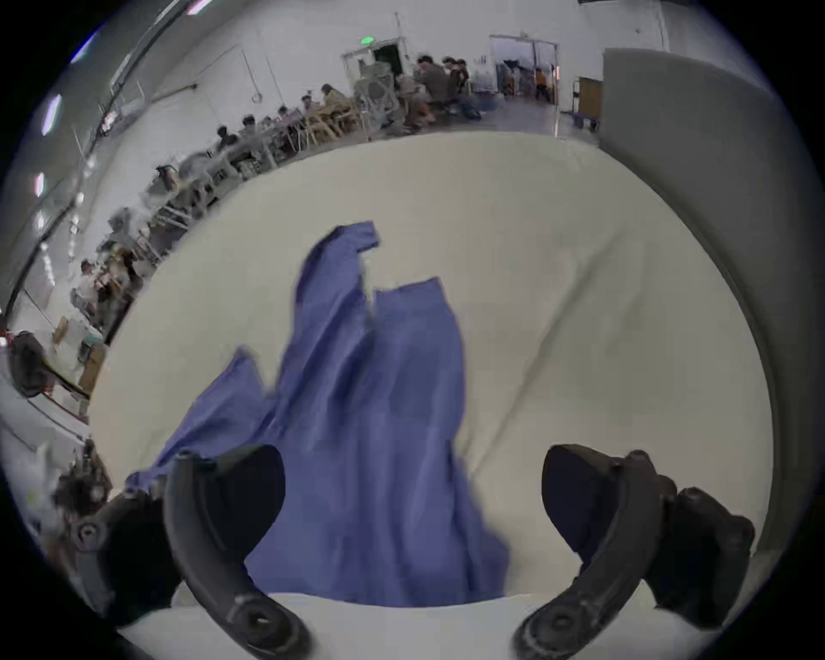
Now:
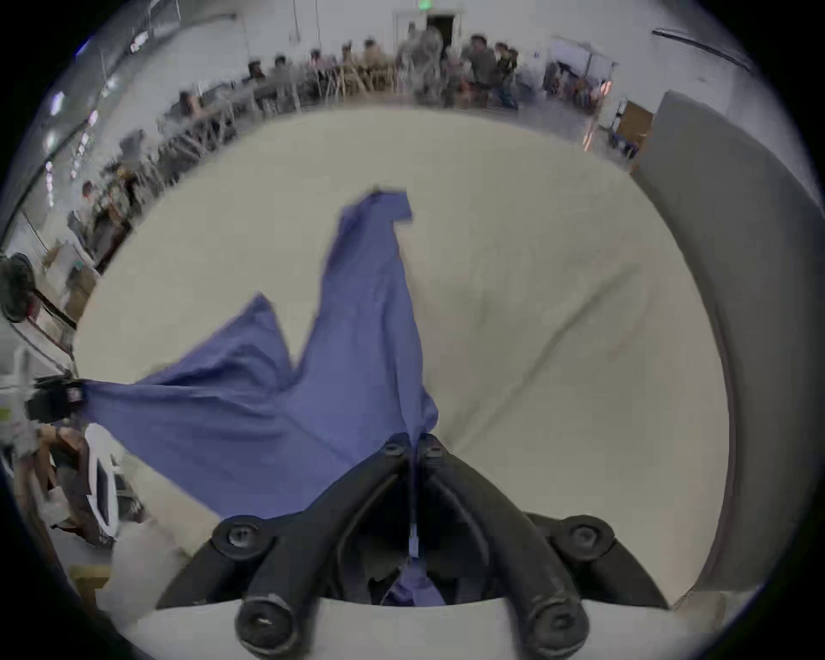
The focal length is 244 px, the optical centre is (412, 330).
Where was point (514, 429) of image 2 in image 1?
[527, 439]
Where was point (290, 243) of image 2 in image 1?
[273, 293]
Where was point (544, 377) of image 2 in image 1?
[551, 375]
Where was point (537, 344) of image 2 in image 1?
[535, 340]
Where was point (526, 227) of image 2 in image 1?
[501, 223]
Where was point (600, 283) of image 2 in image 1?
[591, 259]
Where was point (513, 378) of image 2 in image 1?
[515, 384]
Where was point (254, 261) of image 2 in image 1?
[242, 316]
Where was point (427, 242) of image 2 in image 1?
[402, 263]
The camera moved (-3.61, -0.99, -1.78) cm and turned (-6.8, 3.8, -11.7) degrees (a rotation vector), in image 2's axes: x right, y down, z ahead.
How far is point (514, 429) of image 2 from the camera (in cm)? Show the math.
In image 1: (527, 439)
Lens distortion: too large to triangulate
Depth ≈ 23.1 cm
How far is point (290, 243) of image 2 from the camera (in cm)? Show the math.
In image 1: (273, 293)
Lens distortion: too large to triangulate
Depth ≈ 36.5 cm
